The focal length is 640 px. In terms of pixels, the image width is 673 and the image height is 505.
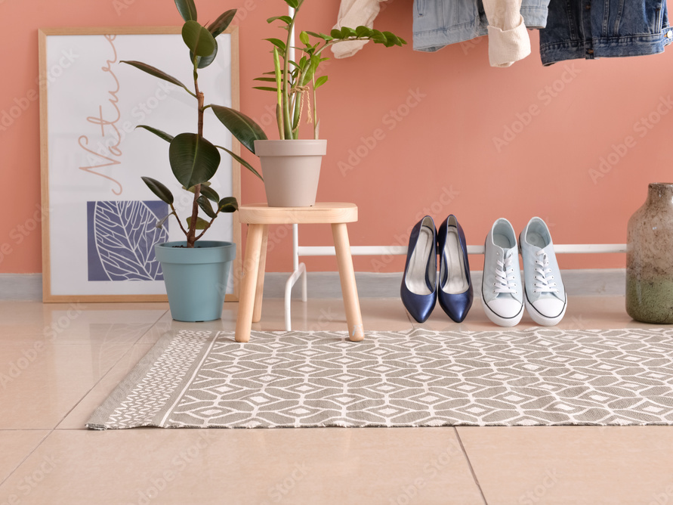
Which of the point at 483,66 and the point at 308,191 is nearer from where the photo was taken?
the point at 308,191

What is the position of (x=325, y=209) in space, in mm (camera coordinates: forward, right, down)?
(1627, -29, -111)

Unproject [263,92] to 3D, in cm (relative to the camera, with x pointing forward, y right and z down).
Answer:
(222, -26, -56)

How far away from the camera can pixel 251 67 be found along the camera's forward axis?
2.22 m

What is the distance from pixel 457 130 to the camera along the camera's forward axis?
2249 mm

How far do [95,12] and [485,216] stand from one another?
1.54 metres

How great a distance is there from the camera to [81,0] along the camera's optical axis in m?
2.21

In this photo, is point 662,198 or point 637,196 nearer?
point 662,198

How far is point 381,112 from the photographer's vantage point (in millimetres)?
2234

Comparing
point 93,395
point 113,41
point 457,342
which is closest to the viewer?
point 93,395

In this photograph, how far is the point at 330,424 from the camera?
1105 millimetres

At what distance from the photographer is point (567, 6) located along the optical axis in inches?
75.6

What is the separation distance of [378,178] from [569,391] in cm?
118

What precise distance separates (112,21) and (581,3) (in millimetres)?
1539

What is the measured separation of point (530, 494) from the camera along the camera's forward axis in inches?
34.5

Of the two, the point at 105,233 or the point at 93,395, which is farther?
the point at 105,233

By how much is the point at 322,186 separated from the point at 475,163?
55 cm

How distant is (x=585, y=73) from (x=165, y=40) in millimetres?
1456

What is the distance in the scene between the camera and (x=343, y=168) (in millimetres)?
2254

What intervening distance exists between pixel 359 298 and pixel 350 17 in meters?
0.95

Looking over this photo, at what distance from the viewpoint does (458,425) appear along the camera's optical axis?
43.5 inches

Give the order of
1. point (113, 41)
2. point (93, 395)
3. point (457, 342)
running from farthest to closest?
1. point (113, 41)
2. point (457, 342)
3. point (93, 395)

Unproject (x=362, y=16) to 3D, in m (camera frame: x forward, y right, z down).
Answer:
(2.02, 0.08, -0.75)
